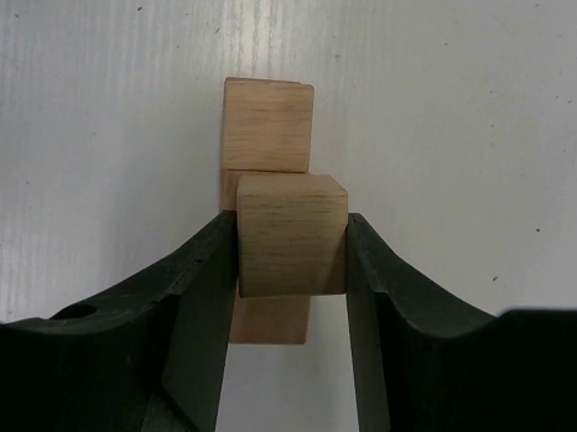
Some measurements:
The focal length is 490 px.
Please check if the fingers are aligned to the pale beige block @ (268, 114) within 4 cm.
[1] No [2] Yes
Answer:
2
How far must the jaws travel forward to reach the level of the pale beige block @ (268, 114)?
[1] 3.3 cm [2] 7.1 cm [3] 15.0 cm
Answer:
1
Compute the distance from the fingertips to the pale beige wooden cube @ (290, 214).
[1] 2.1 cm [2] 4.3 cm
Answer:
1
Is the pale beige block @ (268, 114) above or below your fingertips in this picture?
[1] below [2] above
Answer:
2
